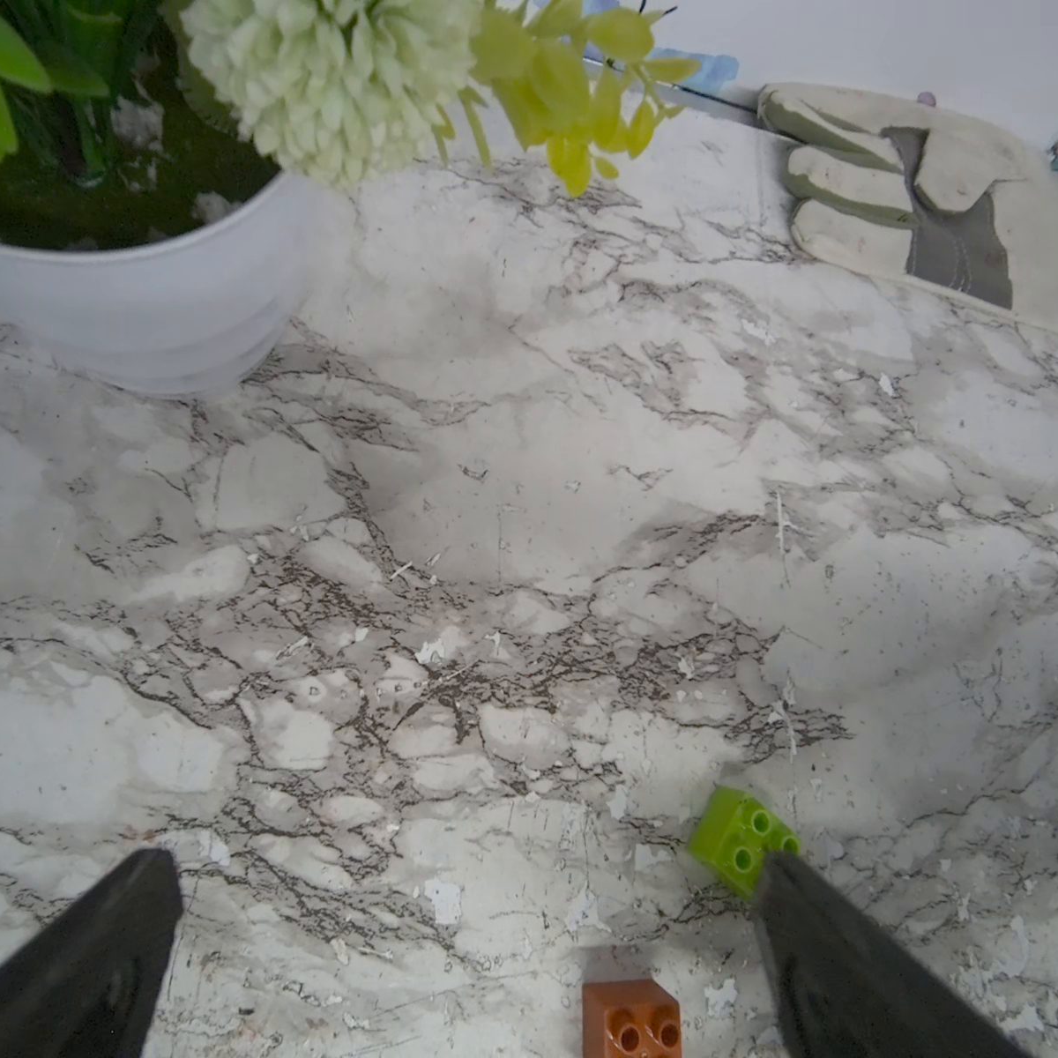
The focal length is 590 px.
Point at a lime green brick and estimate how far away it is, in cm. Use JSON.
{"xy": [739, 831], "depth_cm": 24.3}
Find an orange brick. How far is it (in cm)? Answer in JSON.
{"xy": [633, 1026], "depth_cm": 21.4}
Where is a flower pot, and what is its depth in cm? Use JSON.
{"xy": [162, 317], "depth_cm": 16.3}
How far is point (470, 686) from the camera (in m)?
0.249
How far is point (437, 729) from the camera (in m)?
0.243
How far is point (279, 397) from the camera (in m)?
0.257
